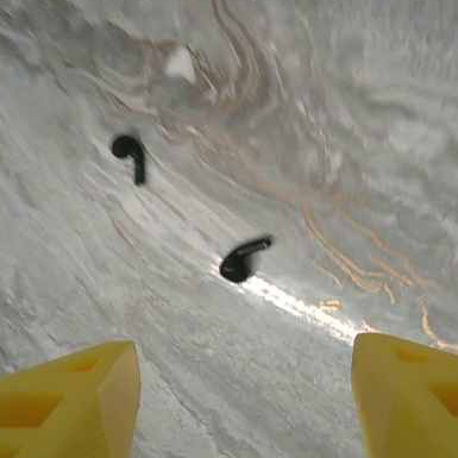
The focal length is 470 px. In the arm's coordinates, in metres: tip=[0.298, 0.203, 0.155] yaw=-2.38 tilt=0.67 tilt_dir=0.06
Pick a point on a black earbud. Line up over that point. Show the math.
Black earbud: pixel (125, 145)
Spot straight below the gripper: (399, 251)
Error right in the picture ≈ -0.155 m
Error up in the picture ≈ 0.054 m
Picture right, in the arm's axes = (cos(yaw), sin(yaw)) = (cos(-2.38), sin(-2.38)) = (-0.724, -0.690)
Picture up, in the arm's axes = (-sin(yaw), cos(yaw)) = (0.690, -0.724)
Move = error right × picture right + error up × picture up = -0.155 × (-0.724, -0.690) + 0.054 × (0.690, -0.724) = (0.149, 0.068) m
New position = tip + move = (0.298, 0.203) + (0.149, 0.068) = (0.447, 0.271) m
Distance to move = √(0.149² + 0.068²) = 0.164 m
Already lined up (within 0.02 m)? 0.164 ≥ 0.02, so no
